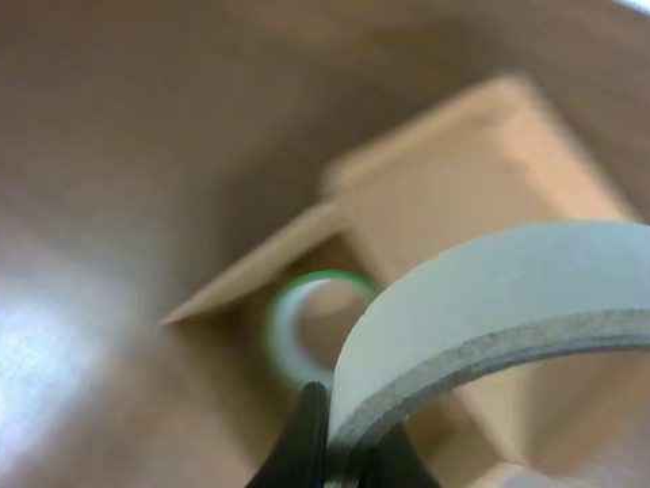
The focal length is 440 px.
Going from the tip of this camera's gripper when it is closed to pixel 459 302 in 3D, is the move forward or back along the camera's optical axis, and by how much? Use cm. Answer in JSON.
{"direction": "back", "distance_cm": 2.7}

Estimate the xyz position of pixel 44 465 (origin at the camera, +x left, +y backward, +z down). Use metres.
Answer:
(0.254, -0.409, 0.201)

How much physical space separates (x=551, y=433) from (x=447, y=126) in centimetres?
20.1

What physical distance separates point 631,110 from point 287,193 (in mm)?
288

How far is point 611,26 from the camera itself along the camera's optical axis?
342 mm

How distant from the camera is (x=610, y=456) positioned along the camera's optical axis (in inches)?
12.58

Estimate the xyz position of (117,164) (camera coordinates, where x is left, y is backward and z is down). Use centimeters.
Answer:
(19.2, -41.7, -7.4)

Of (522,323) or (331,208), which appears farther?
(331,208)

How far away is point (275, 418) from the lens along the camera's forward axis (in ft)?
1.131

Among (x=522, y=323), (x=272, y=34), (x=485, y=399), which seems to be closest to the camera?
(x=522, y=323)

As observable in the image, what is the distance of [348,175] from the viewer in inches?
11.04

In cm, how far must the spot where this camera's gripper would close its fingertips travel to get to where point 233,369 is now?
25.5

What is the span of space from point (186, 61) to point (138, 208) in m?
0.142

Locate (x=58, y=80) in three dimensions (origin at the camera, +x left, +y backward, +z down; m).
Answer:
(0.257, -0.436, -0.158)

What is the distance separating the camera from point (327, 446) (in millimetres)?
69

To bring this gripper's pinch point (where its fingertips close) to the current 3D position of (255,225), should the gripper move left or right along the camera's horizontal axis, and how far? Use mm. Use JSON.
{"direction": "left", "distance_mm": 65}

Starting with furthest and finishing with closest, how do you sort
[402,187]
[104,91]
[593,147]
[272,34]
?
[104,91], [272,34], [593,147], [402,187]

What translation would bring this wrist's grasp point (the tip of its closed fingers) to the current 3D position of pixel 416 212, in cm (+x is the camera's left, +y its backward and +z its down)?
(-5.4, -18.5, -5.5)

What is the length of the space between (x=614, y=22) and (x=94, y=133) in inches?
18.38

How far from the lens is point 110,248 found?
0.412m

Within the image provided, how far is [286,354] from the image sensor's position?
37.1 cm

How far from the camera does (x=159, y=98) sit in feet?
1.359

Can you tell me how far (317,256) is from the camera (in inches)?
14.73

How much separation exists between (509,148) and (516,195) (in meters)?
0.035

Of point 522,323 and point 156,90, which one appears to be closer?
point 522,323

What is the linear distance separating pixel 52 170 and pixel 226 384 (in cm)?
28.2

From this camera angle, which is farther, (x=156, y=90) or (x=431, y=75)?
(x=156, y=90)
